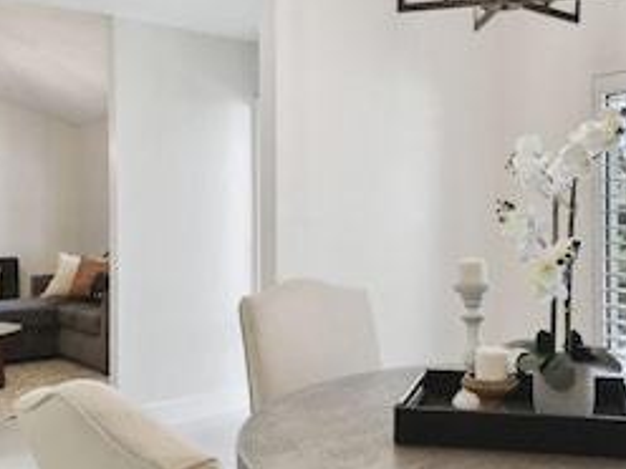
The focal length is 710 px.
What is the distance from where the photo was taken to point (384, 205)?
10.9 feet

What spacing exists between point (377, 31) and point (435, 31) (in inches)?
13.8

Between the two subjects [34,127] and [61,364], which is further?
[34,127]

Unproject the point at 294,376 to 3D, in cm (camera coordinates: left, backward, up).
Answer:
(4, -209, -41)

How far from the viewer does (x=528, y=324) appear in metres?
3.48

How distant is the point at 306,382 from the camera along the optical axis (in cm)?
211

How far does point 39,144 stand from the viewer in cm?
845

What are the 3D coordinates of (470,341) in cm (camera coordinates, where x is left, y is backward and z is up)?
(-41, -177, -27)

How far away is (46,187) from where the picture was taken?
27.9 ft

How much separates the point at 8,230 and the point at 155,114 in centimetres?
445

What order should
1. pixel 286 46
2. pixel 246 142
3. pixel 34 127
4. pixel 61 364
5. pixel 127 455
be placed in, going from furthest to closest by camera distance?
pixel 34 127, pixel 61 364, pixel 246 142, pixel 286 46, pixel 127 455

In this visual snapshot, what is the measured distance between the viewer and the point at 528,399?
1.54 meters

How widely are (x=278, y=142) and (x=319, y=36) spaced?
1.71 feet

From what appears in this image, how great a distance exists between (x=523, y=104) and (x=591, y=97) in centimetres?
43

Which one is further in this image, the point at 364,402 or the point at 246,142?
the point at 246,142

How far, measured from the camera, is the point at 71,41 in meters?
5.54

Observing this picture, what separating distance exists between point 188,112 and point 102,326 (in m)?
2.12

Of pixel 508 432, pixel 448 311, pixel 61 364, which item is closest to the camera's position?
pixel 508 432

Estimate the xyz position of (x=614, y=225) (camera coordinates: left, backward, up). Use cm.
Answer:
(-138, -303, 4)

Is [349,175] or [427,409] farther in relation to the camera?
[349,175]

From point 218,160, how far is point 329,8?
1826 mm

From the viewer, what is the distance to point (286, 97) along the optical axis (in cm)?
298

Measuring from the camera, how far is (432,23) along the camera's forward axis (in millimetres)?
3415
